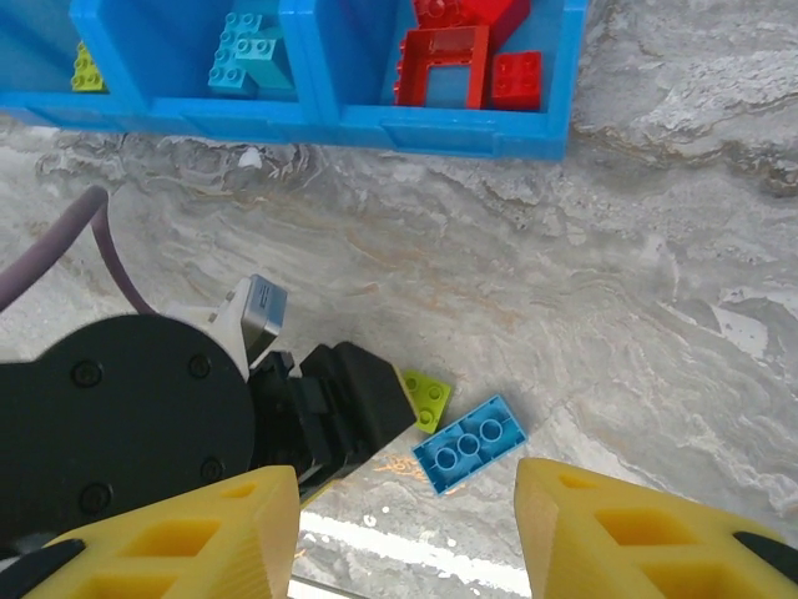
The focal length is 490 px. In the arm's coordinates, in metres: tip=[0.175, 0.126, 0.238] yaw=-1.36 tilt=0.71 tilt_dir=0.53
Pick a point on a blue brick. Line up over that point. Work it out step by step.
Blue brick: at (468, 442)
Where the gripper would land: (497, 432)
Error right in the image ~ -0.018 m
Error up in the image ~ -0.005 m
Image right, in the arm's axes = (cos(yaw), sin(yaw)) = (cos(-1.36), sin(-1.36)) = (0.209, -0.978)
Image up, in the arm's axes = (-sin(yaw), cos(yaw)) = (0.978, 0.209)
Move = error right * image right + error up * image up = -0.018 * (0.209, -0.978) + (-0.005) * (0.978, 0.209) = (-0.009, 0.017) m
Target = tip + move = (0.175, 0.126) + (-0.009, 0.017) = (0.166, 0.143) m
Length of the move = sqrt((-0.009)**2 + 0.017**2) = 0.019 m
Lined up already (within 0.02 m)? 0.019 < 0.02, so yes
